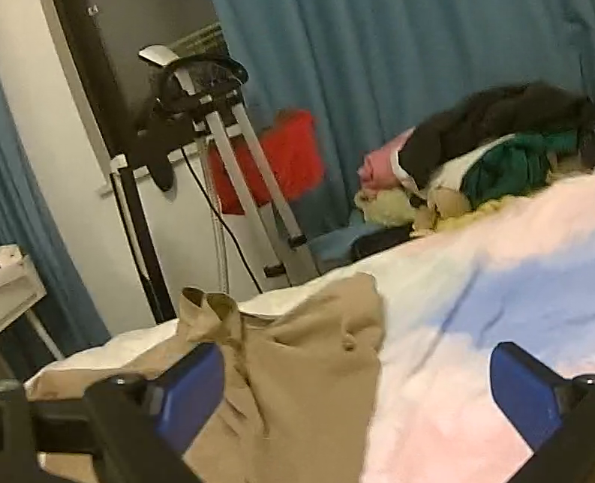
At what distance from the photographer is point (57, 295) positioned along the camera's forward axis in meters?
2.050

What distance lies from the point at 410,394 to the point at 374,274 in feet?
0.867

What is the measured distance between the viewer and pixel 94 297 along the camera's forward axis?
2146 millimetres

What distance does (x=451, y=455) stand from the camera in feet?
1.184

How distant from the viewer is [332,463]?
1.356 ft

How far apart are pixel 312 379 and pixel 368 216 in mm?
1061

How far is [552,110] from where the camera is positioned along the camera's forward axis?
125.3cm

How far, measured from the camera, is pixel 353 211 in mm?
1726

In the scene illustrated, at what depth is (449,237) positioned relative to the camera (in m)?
0.703

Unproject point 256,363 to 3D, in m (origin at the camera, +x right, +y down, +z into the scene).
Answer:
(-0.044, 0.127, 0.571)

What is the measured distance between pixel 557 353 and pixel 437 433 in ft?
0.393

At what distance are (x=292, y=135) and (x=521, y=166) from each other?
0.574 m

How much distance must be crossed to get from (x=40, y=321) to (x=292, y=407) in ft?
6.074

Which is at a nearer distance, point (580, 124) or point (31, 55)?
point (580, 124)

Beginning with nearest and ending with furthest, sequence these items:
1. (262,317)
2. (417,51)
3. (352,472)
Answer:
(352,472), (262,317), (417,51)

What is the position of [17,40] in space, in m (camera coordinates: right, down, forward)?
(-1.079, -0.743, 1.821)

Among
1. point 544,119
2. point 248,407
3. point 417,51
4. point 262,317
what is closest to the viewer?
point 248,407

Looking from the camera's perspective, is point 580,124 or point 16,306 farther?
point 16,306

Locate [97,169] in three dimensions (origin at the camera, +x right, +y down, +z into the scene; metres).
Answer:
(-0.751, -0.262, 1.981)

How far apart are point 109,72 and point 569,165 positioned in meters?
1.624

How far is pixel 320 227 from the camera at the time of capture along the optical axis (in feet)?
5.691

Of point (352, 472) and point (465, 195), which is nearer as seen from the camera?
point (352, 472)

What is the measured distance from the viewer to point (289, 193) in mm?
1452
